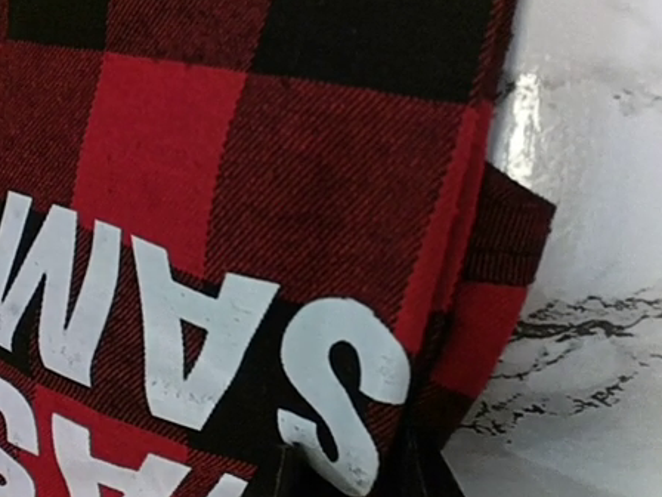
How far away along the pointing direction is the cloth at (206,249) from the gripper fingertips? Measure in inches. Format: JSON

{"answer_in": 1.0}

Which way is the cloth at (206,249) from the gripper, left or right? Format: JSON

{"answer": "left"}

